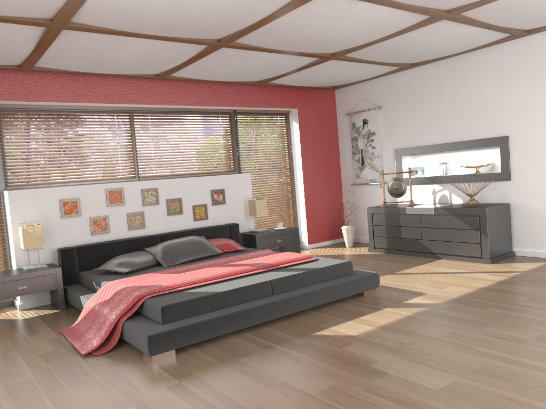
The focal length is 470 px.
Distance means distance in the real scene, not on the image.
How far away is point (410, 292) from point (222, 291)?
1744mm

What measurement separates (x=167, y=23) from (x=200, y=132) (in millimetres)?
2772

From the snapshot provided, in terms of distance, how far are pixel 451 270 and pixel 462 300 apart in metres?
1.12

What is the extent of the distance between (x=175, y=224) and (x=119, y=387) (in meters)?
3.17

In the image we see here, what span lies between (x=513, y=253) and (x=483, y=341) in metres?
2.82

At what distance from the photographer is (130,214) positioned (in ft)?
17.7

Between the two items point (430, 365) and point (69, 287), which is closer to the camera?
point (430, 365)

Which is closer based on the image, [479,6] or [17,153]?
[479,6]

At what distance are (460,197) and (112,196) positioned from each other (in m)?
4.19

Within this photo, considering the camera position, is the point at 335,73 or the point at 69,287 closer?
the point at 69,287

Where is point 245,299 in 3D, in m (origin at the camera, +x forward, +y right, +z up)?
(3.59, -0.21, -0.72)

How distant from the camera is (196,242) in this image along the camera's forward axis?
16.7ft

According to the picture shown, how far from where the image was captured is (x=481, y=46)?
5198 millimetres

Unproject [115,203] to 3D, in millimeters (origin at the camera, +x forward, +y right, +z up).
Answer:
(5300, -1766, 15)

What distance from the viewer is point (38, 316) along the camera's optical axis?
175 inches

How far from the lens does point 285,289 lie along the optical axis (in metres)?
3.82

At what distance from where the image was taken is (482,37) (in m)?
4.76

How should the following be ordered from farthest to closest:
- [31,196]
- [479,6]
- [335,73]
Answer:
[335,73]
[31,196]
[479,6]

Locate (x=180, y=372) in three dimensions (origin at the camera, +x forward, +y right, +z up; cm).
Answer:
(283, -55, -101)

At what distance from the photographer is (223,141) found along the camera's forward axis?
6.47m

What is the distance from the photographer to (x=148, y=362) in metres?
3.04

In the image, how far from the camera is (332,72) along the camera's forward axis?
227 inches

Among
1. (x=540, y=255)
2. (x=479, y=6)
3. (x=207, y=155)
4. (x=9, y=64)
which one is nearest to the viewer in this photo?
(x=479, y=6)
